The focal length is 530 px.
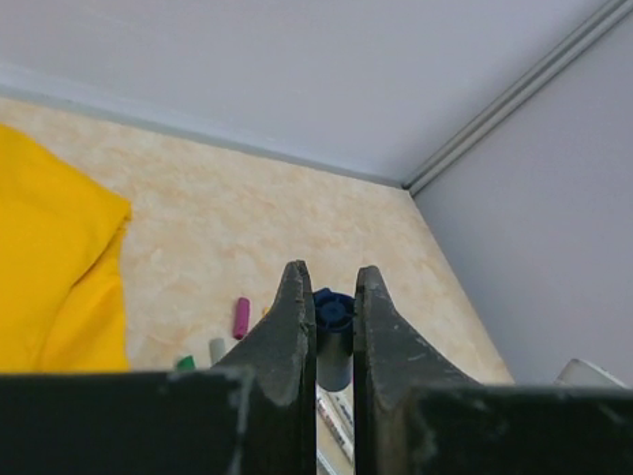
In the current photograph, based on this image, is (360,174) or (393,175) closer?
(360,174)

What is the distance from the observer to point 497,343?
847mm

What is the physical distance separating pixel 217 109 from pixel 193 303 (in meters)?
0.259

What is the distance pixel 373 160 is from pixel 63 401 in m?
0.867

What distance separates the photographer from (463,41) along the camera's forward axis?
0.696m

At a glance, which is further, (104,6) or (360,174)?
(360,174)

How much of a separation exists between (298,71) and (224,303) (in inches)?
11.55

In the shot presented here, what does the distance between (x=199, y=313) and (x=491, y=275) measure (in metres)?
0.551

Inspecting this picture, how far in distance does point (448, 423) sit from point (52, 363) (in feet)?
1.267

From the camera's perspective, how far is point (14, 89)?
49.3 cm

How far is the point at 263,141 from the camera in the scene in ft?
2.372

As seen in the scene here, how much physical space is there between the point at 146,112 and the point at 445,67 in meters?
0.410

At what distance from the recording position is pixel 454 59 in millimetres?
724

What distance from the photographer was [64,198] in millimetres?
400

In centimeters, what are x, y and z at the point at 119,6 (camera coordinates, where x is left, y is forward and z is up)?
(17.7, 47.1, 20.7)

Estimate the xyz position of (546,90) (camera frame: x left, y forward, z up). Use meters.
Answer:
(-0.367, 0.821, 0.234)

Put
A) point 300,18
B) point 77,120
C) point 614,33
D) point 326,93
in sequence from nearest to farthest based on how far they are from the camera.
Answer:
point 77,120 < point 300,18 < point 326,93 < point 614,33

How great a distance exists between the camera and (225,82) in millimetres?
603

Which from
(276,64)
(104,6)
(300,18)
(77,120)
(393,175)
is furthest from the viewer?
(393,175)

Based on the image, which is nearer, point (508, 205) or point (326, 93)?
point (326, 93)

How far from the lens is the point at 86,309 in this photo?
397mm

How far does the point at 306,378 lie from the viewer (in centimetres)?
7.5

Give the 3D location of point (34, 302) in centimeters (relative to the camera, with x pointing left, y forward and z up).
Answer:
(18.3, 35.4, -4.2)
